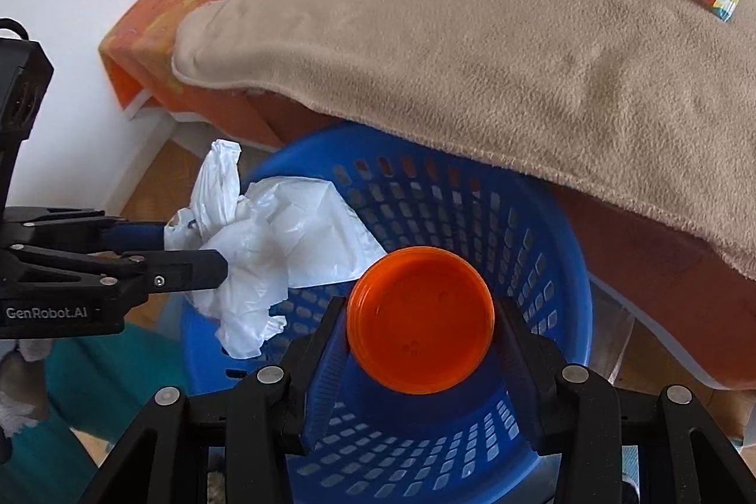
<question>In this wrist-camera image, is the basket @ (399,462) closer to the camera than the orange plastic cup @ (422,315) or farther from it?</question>
<answer>farther</answer>
<question>Is the orange plastic cup @ (422,315) too wide to be grasped by fingers that can open only to 2 cm?</question>
<answer>yes</answer>
<question>If the orange plastic cup @ (422,315) were slid to the basket @ (399,462), which way would it move in the image, down or up?</question>
<answer>down</answer>
